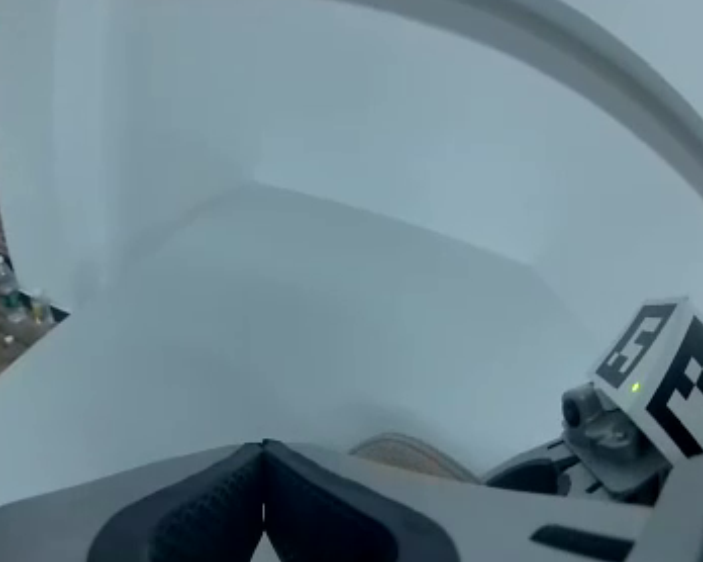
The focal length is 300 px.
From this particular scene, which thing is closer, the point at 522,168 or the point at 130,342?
the point at 130,342

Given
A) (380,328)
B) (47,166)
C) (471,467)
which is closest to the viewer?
(471,467)

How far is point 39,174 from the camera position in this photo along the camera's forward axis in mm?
674

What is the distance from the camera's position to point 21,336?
808 millimetres

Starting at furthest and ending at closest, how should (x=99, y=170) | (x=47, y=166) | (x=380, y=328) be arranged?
(x=99, y=170)
(x=47, y=166)
(x=380, y=328)

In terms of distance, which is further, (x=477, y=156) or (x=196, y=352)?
(x=477, y=156)

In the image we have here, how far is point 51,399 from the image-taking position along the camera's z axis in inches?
6.57

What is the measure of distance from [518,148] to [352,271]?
2.376 feet

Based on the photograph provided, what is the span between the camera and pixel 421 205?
3.256 feet

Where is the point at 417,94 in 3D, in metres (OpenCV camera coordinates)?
(0.212, -0.526, 0.835)

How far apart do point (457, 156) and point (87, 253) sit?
4.646 feet

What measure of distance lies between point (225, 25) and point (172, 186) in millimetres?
560

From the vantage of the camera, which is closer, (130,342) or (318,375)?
(130,342)

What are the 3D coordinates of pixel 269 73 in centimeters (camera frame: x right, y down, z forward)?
(-20.2, -61.1, 78.2)

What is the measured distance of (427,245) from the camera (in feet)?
2.831

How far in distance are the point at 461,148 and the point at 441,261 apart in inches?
15.05

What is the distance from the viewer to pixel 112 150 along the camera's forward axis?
835 millimetres

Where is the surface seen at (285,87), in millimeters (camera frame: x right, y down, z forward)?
(-161, -568, 806)

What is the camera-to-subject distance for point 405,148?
0.909 metres

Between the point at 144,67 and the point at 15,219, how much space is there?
0.831m

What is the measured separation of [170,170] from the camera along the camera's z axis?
89.4 cm

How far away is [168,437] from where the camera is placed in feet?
0.657

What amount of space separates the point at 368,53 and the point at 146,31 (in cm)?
69.7
